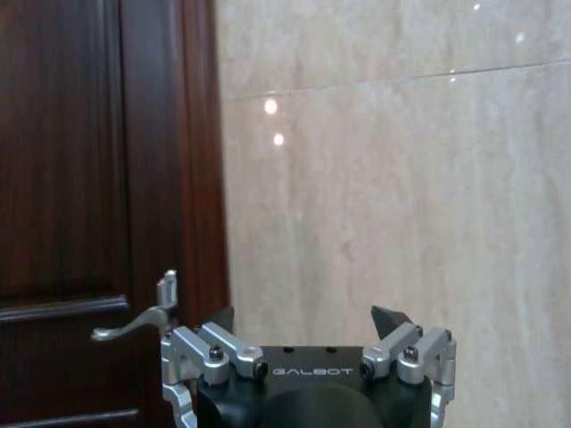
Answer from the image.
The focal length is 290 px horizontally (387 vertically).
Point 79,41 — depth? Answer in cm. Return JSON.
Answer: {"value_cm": 50.4}
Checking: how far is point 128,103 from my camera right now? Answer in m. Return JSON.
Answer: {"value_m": 0.499}
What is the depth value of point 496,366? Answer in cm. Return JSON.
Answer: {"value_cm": 37.9}
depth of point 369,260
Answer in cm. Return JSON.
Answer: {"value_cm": 38.6}
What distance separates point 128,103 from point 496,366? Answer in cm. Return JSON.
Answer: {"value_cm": 63.6}
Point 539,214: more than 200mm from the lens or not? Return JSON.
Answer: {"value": true}
